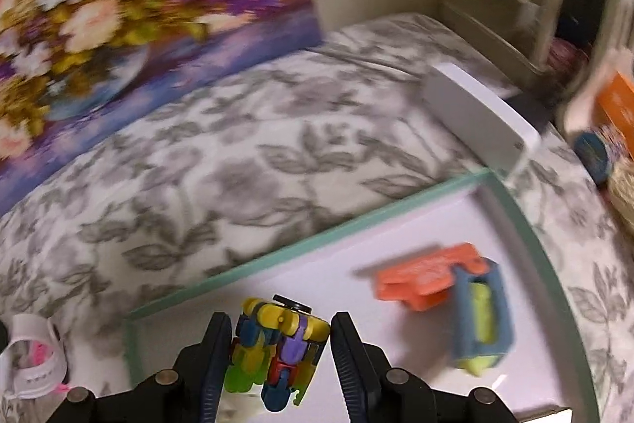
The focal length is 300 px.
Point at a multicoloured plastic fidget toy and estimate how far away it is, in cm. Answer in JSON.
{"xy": [277, 347], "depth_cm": 11.0}
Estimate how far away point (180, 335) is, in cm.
20.9
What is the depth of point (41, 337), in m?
0.210
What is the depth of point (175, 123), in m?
0.311
